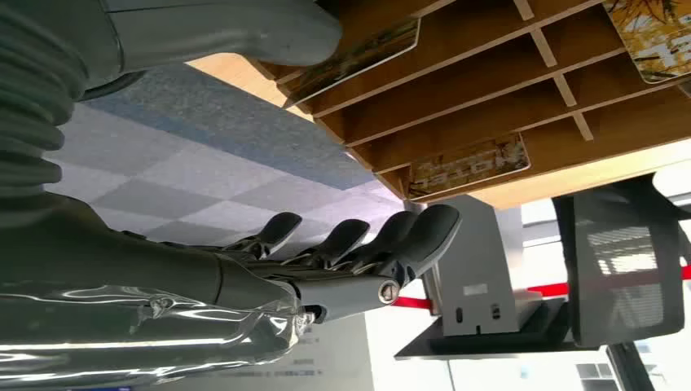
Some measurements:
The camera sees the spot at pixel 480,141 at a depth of 20.8 cm.
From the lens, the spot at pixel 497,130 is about 20.6 cm away.
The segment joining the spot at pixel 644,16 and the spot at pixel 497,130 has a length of 8.4 cm.
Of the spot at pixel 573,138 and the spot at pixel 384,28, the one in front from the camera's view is the spot at pixel 384,28.
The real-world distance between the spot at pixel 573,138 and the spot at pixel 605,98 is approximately 3.5 cm.
